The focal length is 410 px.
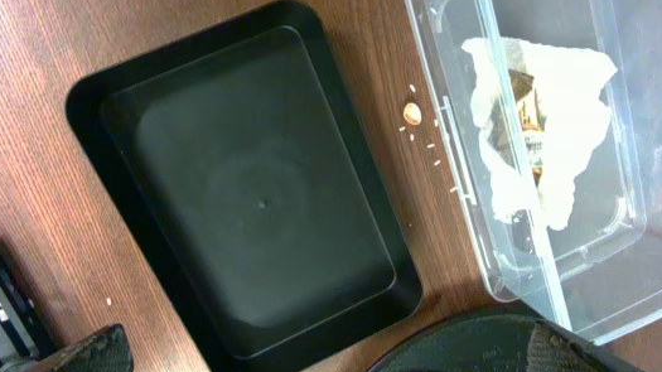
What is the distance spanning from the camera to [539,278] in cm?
31.6

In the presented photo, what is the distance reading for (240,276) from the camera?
352 mm

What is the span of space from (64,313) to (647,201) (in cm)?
55.1

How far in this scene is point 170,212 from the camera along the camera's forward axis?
0.33 m

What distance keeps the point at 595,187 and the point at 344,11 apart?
0.999 feet

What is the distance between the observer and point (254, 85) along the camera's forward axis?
13.09 inches

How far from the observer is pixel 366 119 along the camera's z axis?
0.36m

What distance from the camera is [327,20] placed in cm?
33.8

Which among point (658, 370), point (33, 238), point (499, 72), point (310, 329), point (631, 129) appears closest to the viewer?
point (499, 72)

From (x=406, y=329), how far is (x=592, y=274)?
0.639 ft

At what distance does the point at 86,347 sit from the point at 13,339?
12.15 inches

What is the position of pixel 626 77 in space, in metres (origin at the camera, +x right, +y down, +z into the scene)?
(0.282, -0.104, 0.390)

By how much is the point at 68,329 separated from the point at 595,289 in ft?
1.51

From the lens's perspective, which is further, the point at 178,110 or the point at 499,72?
the point at 178,110

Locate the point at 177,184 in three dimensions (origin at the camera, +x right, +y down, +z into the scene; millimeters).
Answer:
(-124, -1, 331)

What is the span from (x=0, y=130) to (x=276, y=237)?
0.721 ft

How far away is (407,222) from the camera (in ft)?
1.24

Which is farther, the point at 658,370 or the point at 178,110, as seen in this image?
the point at 658,370

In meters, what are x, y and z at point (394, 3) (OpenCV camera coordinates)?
(0.053, -0.153, 0.348)

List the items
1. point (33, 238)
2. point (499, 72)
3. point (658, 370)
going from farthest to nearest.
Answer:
point (658, 370)
point (33, 238)
point (499, 72)

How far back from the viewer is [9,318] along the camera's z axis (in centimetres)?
30.2

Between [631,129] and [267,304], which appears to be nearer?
[267,304]

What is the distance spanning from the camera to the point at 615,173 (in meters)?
0.41
